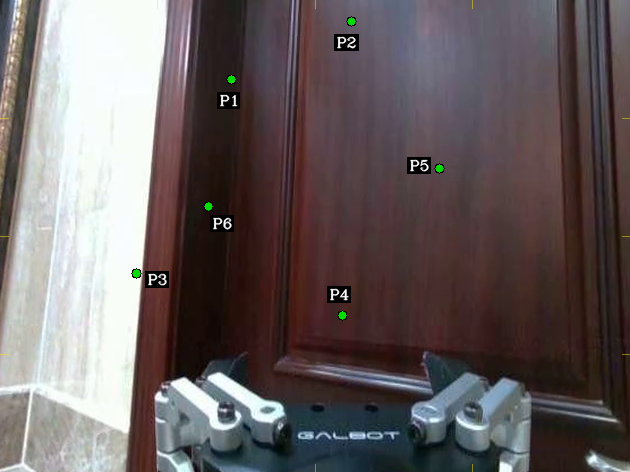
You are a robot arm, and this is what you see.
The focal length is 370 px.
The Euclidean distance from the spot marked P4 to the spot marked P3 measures 388 millimetres.
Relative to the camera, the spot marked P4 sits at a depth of 533 millimetres.
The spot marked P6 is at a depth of 646 millimetres.
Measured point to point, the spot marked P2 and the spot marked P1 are 244 millimetres apart.
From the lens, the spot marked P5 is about 484 millimetres away.
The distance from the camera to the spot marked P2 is 597 millimetres.
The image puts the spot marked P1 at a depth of 700 millimetres.
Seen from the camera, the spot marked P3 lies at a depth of 666 millimetres.
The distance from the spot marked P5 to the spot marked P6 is 388 millimetres.
